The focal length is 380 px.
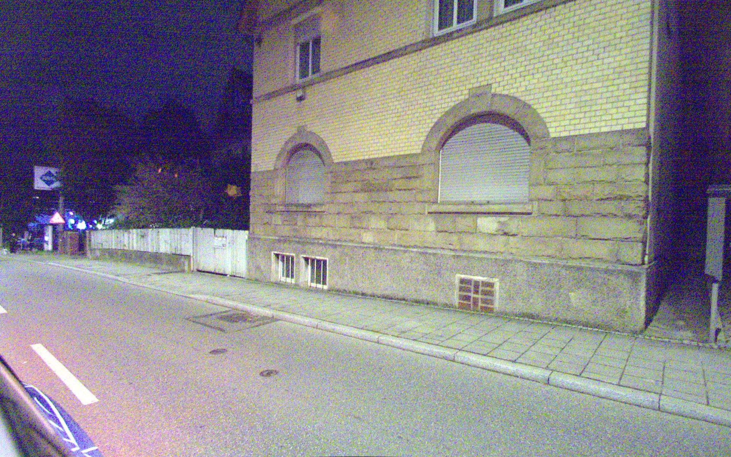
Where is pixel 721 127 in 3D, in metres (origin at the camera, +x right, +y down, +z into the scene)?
(15.35, -4.12, 16.12)

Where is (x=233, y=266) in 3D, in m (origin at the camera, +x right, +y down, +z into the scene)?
(-3.85, 1.15, 11.63)

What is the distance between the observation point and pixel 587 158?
5.36 meters

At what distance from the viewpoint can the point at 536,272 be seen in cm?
574

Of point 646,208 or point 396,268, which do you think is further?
point 396,268

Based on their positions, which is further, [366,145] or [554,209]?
[366,145]

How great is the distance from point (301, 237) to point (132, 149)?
86.7ft

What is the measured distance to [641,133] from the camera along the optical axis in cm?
493

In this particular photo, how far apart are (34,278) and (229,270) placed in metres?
7.28

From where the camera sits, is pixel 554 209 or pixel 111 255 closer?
pixel 554 209

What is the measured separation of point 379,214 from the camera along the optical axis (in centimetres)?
786

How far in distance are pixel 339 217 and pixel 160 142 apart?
37.6m

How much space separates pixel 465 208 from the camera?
6532 millimetres

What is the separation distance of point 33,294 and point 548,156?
1201 cm

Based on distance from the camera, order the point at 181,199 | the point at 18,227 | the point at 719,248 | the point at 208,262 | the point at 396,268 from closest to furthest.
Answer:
1. the point at 396,268
2. the point at 719,248
3. the point at 208,262
4. the point at 181,199
5. the point at 18,227

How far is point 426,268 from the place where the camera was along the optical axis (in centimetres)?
700

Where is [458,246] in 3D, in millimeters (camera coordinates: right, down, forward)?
(1724, 323, 6634)

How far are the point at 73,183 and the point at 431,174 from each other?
29660 mm

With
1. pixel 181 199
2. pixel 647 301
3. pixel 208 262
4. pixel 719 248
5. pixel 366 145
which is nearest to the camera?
pixel 647 301

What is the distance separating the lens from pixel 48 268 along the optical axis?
1752cm

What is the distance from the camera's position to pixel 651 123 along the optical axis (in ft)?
16.3

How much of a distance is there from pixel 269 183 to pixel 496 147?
614 cm

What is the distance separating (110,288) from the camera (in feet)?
34.4
